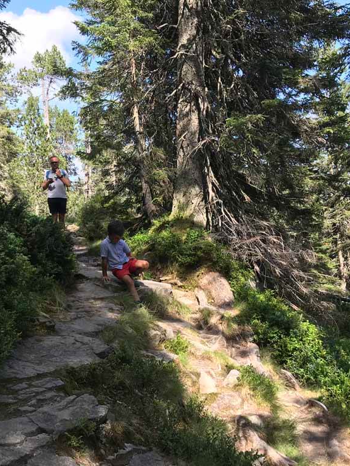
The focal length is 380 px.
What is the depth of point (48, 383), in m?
4.05
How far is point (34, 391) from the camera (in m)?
3.86
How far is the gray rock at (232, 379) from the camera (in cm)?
597.3
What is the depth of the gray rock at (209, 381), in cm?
563.7
